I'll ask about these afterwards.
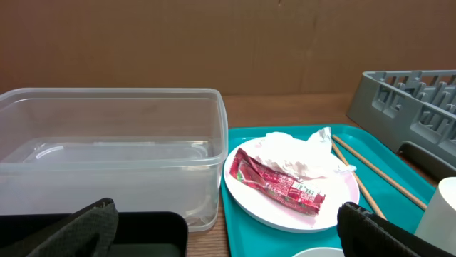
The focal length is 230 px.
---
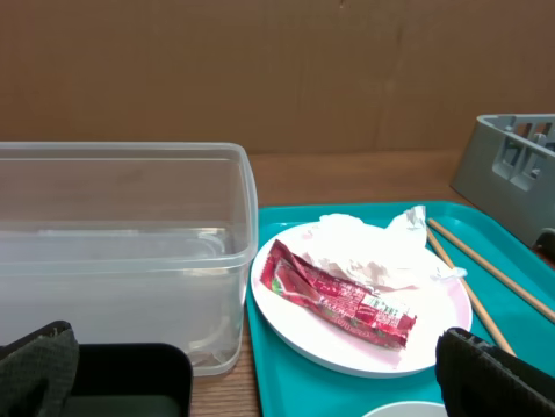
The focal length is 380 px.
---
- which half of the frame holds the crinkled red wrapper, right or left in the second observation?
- right
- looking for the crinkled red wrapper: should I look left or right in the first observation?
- right
